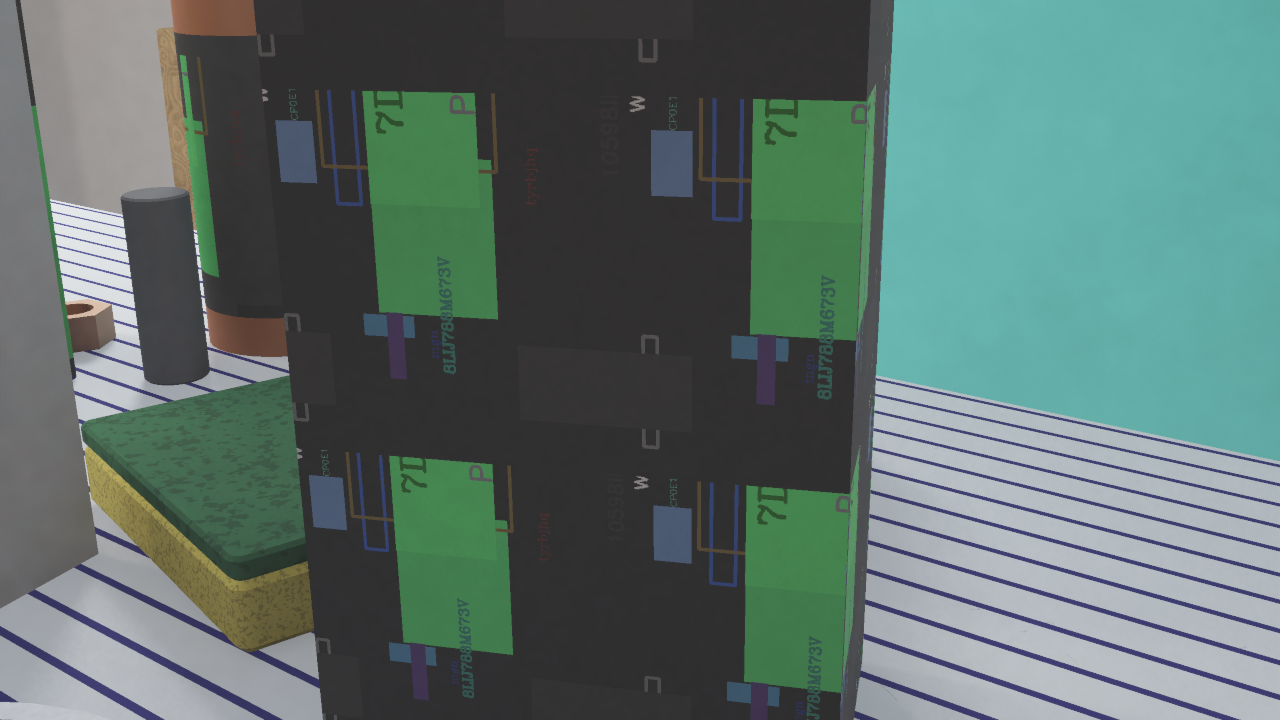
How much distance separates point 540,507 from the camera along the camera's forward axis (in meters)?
0.23

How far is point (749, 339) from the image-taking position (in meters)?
0.21

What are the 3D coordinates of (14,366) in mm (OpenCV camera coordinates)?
(-148, 2, 320)

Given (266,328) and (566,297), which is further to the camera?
(266,328)

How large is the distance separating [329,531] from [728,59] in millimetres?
109

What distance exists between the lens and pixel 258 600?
0.30 meters

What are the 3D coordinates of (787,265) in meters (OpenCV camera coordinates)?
(0.022, -0.014, 0.206)

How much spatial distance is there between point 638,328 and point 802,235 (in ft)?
0.10

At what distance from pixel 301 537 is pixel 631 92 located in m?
0.15

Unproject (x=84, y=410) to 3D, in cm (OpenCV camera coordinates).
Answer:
(-18.6, 1.7, 45.4)

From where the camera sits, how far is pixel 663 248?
209mm

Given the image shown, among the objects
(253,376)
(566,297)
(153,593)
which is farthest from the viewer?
(253,376)

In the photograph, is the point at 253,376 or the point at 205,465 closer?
the point at 205,465

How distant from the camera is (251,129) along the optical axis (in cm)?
47.9

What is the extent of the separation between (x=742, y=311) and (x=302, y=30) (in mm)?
82

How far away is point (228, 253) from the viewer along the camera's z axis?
49.7 cm

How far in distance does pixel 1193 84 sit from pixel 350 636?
50.9cm

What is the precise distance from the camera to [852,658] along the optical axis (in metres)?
0.26

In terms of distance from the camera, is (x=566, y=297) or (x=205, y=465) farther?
(x=205, y=465)

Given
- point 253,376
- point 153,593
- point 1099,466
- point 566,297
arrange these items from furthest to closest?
point 253,376 > point 1099,466 > point 153,593 > point 566,297

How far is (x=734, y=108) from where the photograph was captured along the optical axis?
0.20 m

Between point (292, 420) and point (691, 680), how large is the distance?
181 millimetres

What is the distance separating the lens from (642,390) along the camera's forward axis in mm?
217
